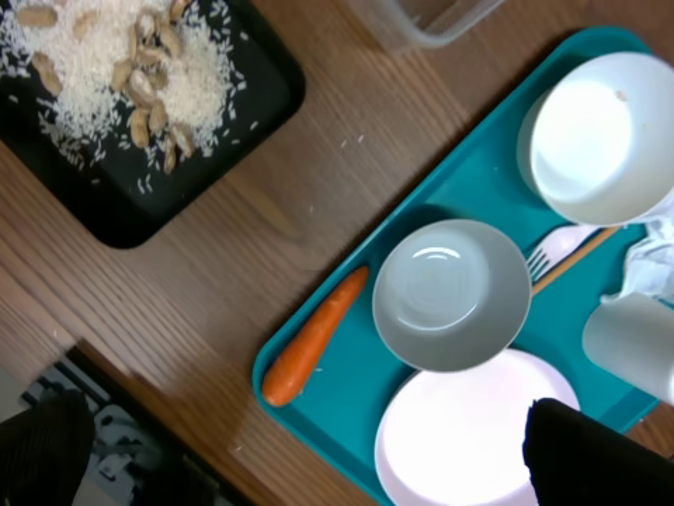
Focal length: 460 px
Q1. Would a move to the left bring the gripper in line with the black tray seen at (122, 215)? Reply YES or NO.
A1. YES

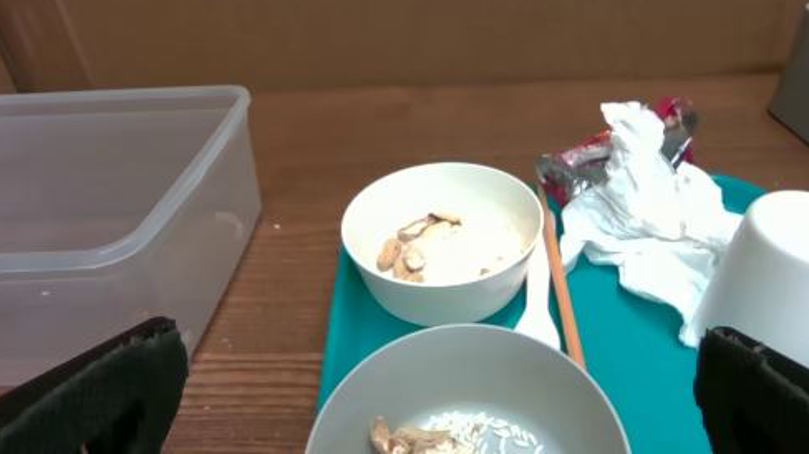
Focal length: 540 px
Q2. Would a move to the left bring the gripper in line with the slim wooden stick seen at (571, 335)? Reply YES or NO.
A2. NO

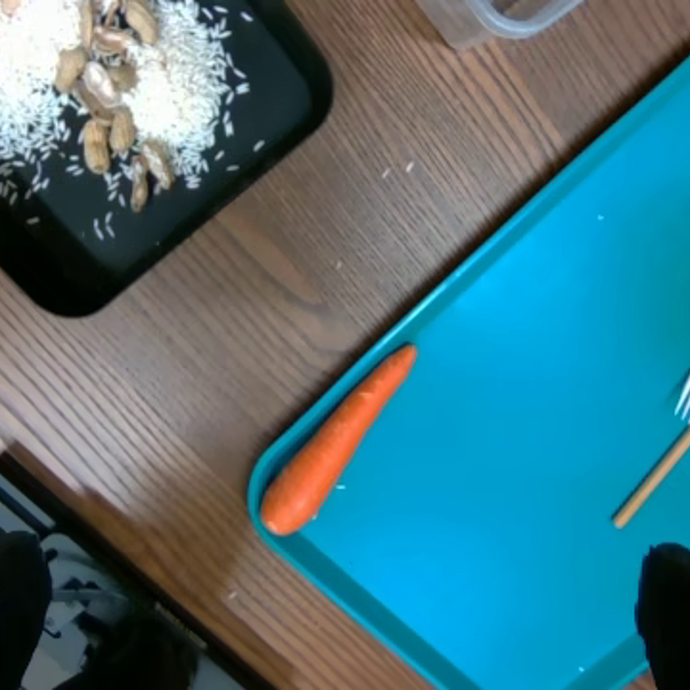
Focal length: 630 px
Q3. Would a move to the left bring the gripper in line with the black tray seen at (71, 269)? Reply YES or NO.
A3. YES

